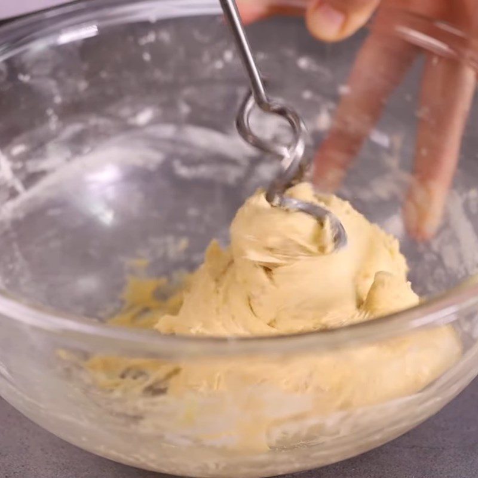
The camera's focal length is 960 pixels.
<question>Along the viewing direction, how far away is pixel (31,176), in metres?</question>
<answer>about 0.522 m</answer>
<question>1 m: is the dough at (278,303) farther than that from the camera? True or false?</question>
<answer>false</answer>
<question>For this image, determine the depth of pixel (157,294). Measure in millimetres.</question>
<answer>about 522 mm</answer>
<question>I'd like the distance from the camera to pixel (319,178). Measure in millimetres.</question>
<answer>about 539 mm</answer>
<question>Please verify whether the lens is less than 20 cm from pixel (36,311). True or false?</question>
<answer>false</answer>
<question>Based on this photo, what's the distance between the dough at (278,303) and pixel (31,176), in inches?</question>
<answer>about 6.6 in</answer>
